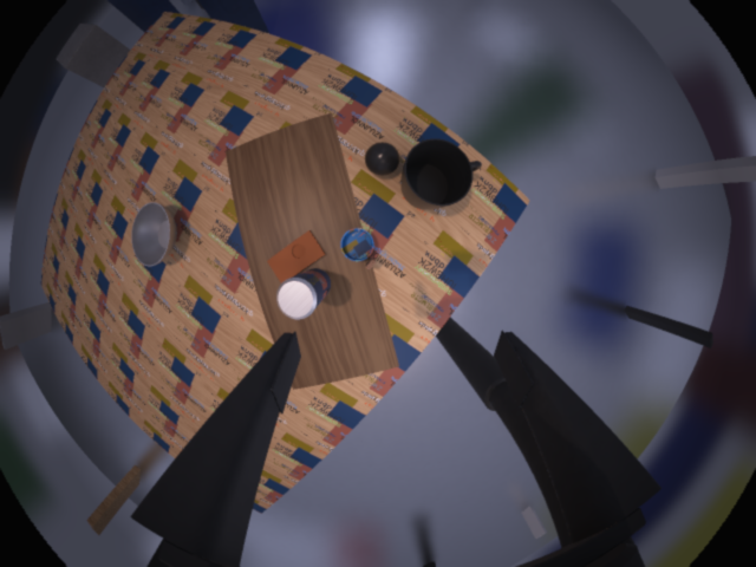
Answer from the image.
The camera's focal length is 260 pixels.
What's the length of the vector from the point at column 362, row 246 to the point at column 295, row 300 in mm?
163

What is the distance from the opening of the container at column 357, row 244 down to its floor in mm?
21

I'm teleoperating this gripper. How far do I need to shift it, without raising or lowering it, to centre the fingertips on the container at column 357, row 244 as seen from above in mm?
50

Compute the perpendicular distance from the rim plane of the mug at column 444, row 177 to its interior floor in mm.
93

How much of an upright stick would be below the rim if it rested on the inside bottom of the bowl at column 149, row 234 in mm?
55

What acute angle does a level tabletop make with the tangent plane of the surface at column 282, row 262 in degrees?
0

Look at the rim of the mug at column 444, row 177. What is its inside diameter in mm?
93

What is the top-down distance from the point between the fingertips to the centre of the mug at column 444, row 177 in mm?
165

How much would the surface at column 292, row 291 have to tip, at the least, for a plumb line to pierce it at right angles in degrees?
0

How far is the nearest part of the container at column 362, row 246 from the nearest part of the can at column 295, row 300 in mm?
45

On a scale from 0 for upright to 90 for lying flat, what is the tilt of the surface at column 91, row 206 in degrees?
90

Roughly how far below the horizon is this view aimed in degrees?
81

